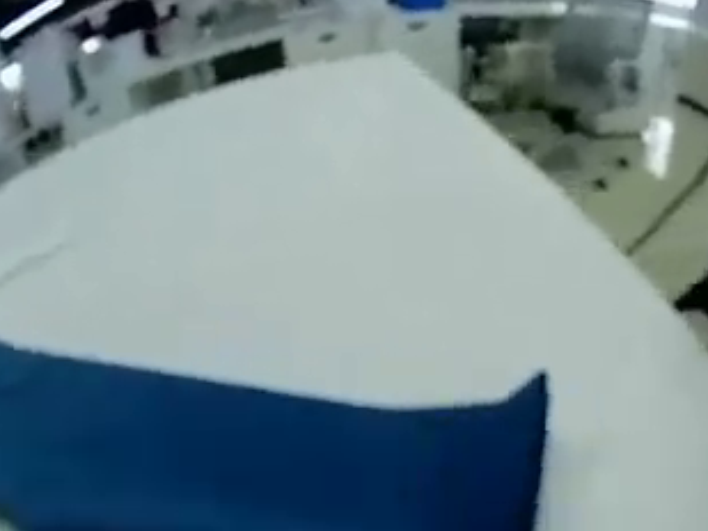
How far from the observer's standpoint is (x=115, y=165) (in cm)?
63.5

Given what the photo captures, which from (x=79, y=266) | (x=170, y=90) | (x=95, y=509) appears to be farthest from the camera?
(x=170, y=90)

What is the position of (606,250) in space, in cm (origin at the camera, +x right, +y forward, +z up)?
(14.1, 24.8, 1.3)

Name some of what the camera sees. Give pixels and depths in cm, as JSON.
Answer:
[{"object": "blue sleeve", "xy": [255, 470], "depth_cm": 16.7}]

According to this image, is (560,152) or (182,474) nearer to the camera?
(182,474)

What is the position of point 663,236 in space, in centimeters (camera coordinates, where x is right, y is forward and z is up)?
(118.4, 161.3, 16.0)

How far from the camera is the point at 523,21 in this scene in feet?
8.656

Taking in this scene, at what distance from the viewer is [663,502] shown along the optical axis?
122mm

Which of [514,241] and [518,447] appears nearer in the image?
[518,447]

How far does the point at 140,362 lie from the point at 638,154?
8.870 feet

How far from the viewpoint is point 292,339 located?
9.17 inches

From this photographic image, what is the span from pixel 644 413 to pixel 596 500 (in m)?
0.046

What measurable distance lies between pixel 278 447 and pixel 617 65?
2.120 metres

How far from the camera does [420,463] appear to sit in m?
0.154

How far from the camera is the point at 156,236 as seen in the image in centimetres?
37.7

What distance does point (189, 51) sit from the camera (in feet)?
7.425

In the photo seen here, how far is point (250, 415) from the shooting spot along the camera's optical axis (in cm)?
19.1

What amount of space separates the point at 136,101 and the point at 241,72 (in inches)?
42.26
